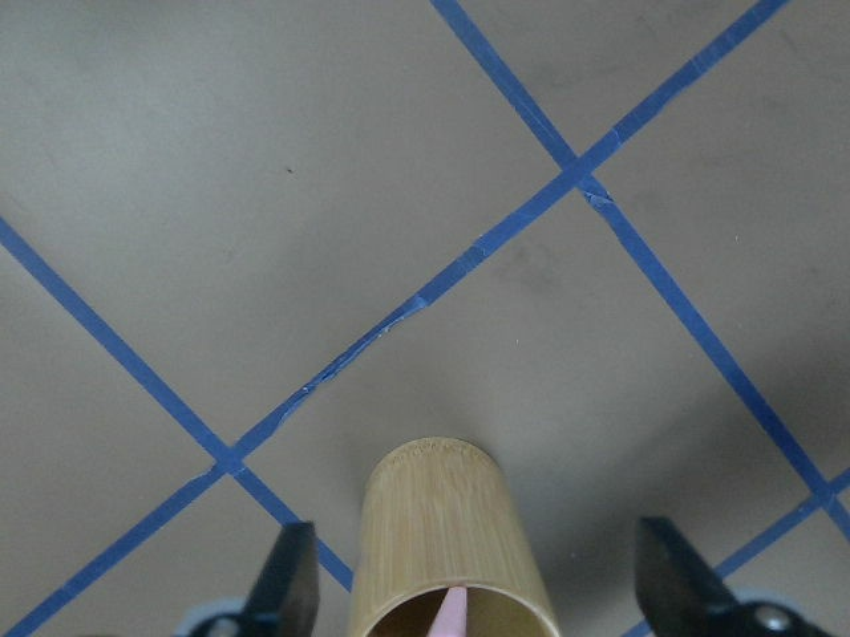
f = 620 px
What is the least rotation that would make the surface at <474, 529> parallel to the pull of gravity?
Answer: ~0 degrees
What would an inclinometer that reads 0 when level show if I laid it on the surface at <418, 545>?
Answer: ~89 degrees
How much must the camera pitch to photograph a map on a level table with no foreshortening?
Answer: ~11 degrees
